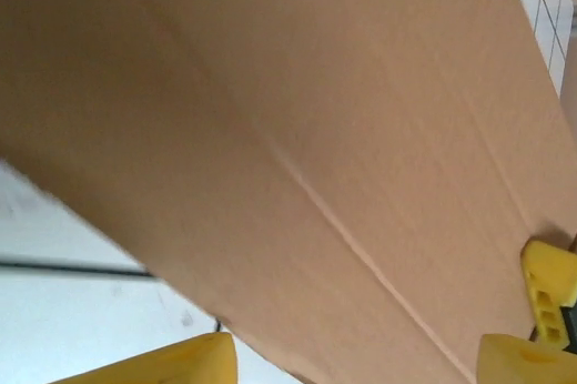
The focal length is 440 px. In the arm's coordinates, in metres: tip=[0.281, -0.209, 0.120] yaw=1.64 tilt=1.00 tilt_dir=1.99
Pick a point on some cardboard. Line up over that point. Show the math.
Cardboard: pixel (309, 119)
Going straight down, the gripper lands at: (97, 260)
Error right in the image ≈ 0.050 m
Error up in the image ≈ 0.050 m
Image right, in the arm's axes = (cos(yaw), sin(yaw)) = (cos(1.64), sin(1.64)) = (-0.069, 0.998)
Image up, in the arm's axes = (-sin(yaw), cos(yaw)) = (-0.998, -0.069)
Move = error right × image right + error up × image up = 0.050 × (-0.069, 0.998) + 0.050 × (-0.998, -0.069) = (-0.053, 0.046) m
New position = tip + move = (0.281, -0.209) + (-0.053, 0.046) = (0.228, -0.163) m
Distance to move = √((-0.053)² + 0.046²) = 0.070 m
Lined up already (within 0.02 m)? 0.070 ≥ 0.02, so no
